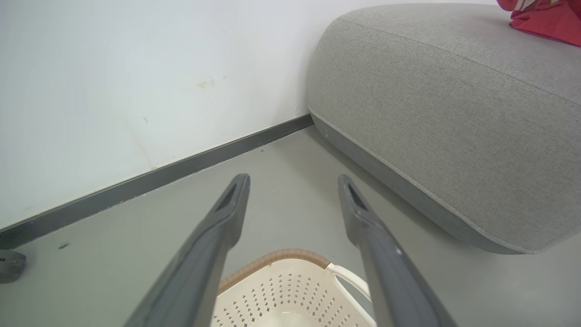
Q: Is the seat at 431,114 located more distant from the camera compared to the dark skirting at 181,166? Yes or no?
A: No
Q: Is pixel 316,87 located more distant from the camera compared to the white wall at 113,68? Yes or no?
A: Yes
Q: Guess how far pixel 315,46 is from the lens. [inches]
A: 21.5 inches
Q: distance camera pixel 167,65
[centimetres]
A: 37.5 centimetres
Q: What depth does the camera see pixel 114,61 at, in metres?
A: 0.324 metres
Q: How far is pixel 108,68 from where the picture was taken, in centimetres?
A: 32.5 centimetres
